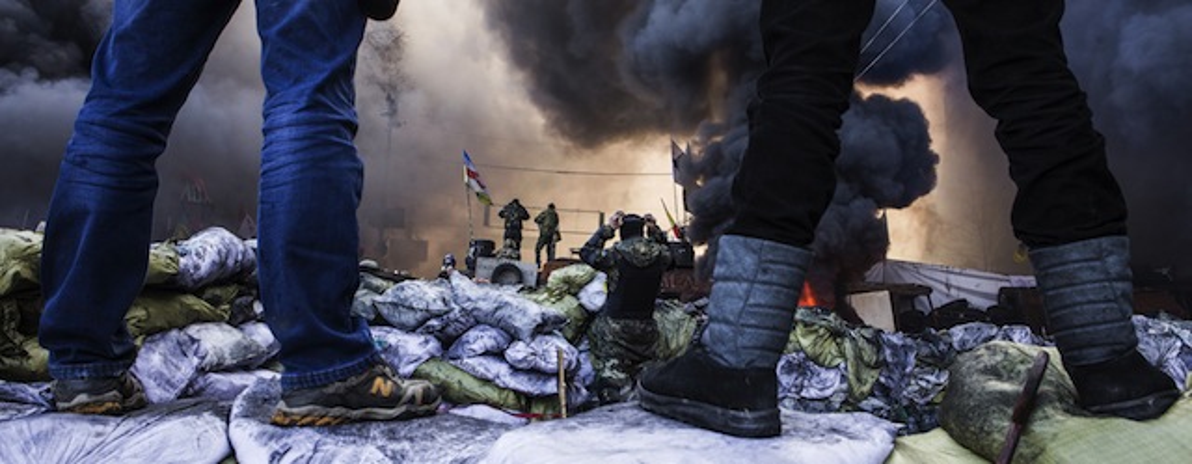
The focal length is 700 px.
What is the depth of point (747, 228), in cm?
106.3
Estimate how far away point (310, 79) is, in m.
1.13
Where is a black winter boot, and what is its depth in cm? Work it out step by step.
Position in the image: (734, 343)
Endpoints: (701, 427), (777, 243)
Size in the image = √((777 - 701)² + (427 - 243)²) = 199 px
True size ≈ 29.8 cm
Depth = focal length · true size / size in the image = 700 · 29.8 / 199 = 104.8 cm
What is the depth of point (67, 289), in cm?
115.6
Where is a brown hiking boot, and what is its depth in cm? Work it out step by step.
Position in the image: (358, 399)
Endpoints: (274, 410), (436, 392)
Size in the image = √((436 - 274)² + (410 - 392)²) = 163 px
True size ≈ 26.2 cm
Depth = focal length · true size / size in the image = 700 · 26.2 / 163 = 112.5 cm
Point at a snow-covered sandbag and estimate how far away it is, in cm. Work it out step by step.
Position in the image: (503, 308)
Endpoints: (451, 286), (557, 328)
Size in the image = √((557 - 451)² + (328 - 286)²) = 114 px
True size ≈ 51.0 cm
Depth = focal length · true size / size in the image = 700 · 51.0 / 114 = 313.2 cm
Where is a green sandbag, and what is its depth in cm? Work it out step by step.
Position in the image: (481, 390)
Endpoints: (414, 369), (557, 414)
Size in the image = √((557 - 414)² + (414 - 369)²) = 150 px
True size ≈ 59.7 cm
Depth = focal length · true size / size in the image = 700 · 59.7 / 150 = 278.6 cm
